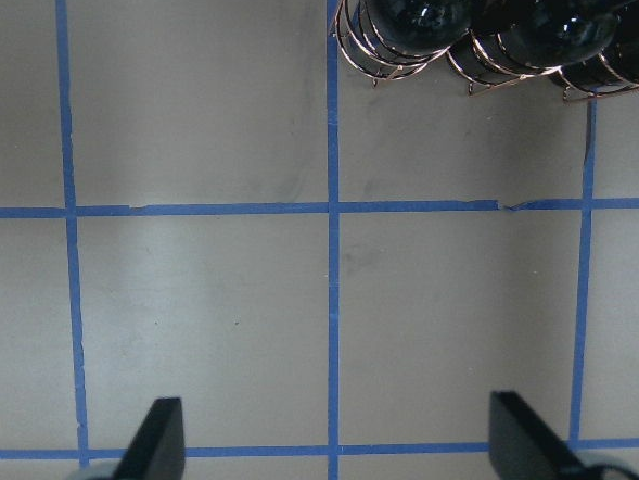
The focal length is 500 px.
Measured along the approach axis, the fingertips are short of the bottle seen at x=551, y=19 by 14.5 cm.
The gripper is lined up with the bottle seen at x=551, y=19 once it moves 13.6 cm to the right and 16.2 cm up.
